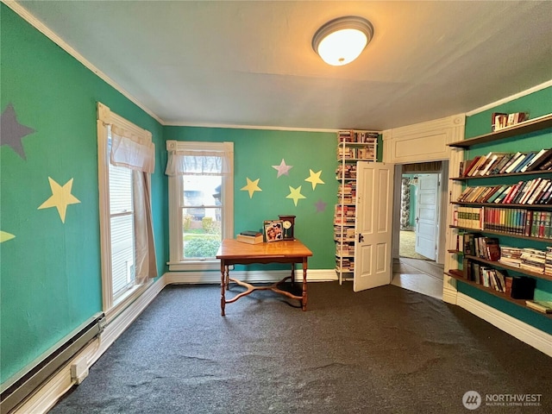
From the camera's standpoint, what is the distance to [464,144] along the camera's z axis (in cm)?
270

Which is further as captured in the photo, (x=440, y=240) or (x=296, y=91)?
(x=440, y=240)

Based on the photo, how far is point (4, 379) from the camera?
1.21 meters

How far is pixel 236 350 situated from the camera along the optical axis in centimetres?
204

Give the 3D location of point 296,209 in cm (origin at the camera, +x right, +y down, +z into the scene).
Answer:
(33, 4, 371)

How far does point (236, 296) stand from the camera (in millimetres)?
2896

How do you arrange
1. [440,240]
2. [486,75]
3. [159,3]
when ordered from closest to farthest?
[159,3] → [486,75] → [440,240]

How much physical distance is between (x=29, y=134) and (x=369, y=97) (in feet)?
9.01

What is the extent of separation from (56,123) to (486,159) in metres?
3.83

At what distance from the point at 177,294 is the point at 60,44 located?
284 centimetres

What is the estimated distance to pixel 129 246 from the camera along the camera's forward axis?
2.58 m

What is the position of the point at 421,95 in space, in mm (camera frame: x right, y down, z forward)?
(1473, -1132, 2312)

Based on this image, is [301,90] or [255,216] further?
[255,216]

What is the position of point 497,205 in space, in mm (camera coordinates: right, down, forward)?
(2247, -13, 2316)

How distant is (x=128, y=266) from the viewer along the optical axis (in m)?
2.55

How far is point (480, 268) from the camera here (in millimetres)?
2533

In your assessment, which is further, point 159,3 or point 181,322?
point 181,322

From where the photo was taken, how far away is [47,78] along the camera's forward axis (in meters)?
1.46

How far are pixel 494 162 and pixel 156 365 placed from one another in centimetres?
370

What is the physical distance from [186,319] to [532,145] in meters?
3.91

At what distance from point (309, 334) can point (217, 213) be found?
85.2 inches

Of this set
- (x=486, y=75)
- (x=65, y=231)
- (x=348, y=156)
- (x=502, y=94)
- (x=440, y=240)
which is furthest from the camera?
(x=440, y=240)

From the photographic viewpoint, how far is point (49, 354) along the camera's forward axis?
1.44 metres
